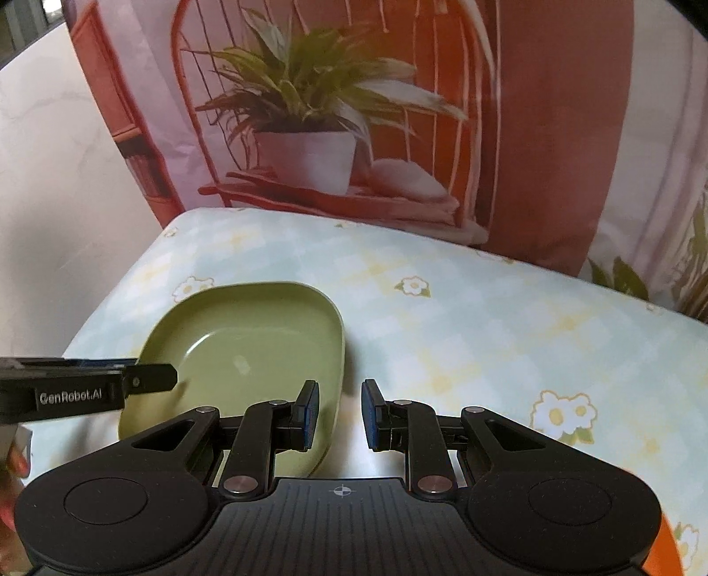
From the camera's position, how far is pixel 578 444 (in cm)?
14.2

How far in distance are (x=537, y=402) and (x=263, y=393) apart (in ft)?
0.53

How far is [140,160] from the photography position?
1.766 feet

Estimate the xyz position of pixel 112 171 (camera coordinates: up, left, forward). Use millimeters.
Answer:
(374, 612, 687)

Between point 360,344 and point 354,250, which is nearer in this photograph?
point 360,344

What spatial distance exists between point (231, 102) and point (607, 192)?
0.44 metres

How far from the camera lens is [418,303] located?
0.23 meters

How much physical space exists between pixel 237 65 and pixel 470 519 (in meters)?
0.43

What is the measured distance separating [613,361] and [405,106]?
0.903ft

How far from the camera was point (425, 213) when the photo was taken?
355 mm

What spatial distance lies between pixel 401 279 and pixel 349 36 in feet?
0.76

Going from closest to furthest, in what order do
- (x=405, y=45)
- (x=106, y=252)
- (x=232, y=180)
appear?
1. (x=405, y=45)
2. (x=232, y=180)
3. (x=106, y=252)

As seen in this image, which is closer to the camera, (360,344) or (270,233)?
(360,344)

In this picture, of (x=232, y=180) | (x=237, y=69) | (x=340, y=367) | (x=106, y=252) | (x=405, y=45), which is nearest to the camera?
(x=340, y=367)

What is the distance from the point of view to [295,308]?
0.20m

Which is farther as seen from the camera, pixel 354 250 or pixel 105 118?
pixel 105 118

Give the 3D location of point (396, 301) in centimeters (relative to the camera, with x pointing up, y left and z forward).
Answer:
(0.6, -4.2, 23.7)

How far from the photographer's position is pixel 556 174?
233 millimetres

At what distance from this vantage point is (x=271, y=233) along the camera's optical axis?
327 mm

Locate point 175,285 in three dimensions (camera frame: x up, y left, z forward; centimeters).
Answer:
(2.4, 16.3, 30.2)

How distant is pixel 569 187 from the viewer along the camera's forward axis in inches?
9.19

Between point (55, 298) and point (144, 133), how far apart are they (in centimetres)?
65.0

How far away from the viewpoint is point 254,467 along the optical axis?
6.2cm
